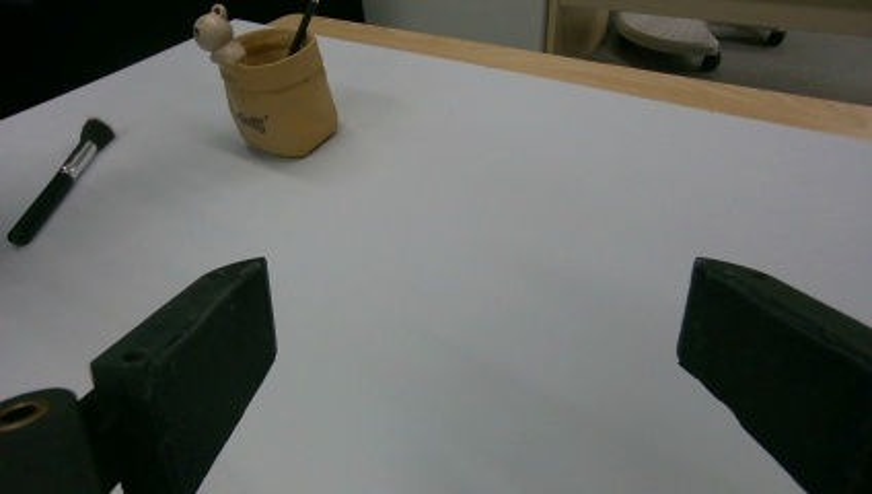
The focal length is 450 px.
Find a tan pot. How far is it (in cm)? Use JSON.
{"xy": [280, 97], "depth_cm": 32.1}
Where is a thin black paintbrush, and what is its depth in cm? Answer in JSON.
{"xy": [97, 134], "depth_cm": 39.9}
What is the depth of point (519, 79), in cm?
41.7
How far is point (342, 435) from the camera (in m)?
0.196
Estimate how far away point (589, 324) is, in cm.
22.4
